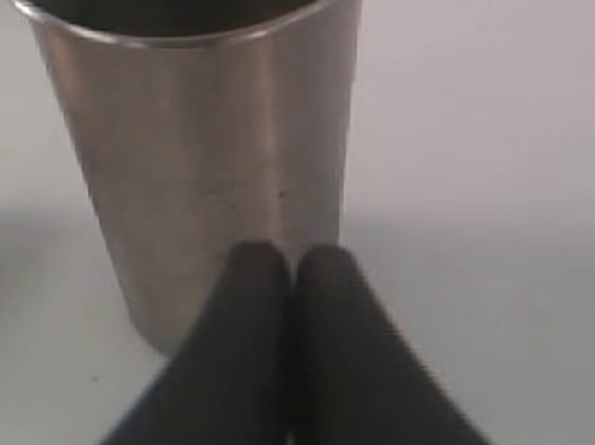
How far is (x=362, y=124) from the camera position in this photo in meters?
0.377

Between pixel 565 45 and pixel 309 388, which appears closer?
pixel 309 388

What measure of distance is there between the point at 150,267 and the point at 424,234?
0.098 meters

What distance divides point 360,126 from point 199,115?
155 mm

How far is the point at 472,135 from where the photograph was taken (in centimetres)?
37.0

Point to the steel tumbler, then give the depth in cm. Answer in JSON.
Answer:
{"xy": [195, 67], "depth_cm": 21.4}

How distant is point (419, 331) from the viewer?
0.314m

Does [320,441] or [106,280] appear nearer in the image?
[320,441]

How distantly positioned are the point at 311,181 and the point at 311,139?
0.015m

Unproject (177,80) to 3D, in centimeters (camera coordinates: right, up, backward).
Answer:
(-2.4, 2.9, -21.7)

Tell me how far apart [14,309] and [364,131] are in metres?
0.130

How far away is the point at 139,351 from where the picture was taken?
312 millimetres

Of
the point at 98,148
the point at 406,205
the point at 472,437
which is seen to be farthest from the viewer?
the point at 406,205

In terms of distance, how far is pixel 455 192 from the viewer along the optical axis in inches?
13.83

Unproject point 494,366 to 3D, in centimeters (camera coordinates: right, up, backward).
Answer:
(5.3, -3.8, -30.6)

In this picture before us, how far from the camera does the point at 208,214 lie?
0.835 feet

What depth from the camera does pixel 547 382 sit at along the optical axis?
0.990ft

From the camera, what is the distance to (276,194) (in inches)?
10.13
